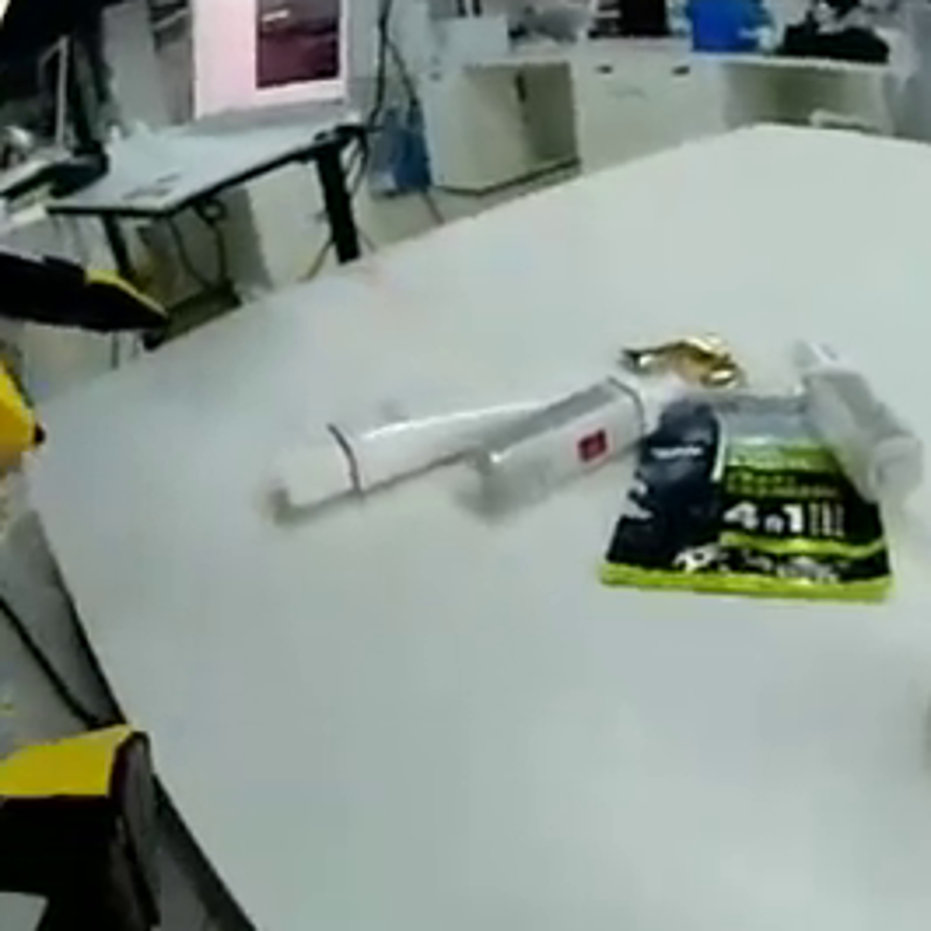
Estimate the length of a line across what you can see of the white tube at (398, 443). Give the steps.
Physical span ~ 14.3 cm
Endpoints: (278, 477), (541, 404)
Span in pixels = sqrt((541 - 278)**2 + (477 - 404)**2) = 273 px
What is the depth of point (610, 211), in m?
0.767
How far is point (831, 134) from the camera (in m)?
1.097
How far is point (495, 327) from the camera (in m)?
0.530
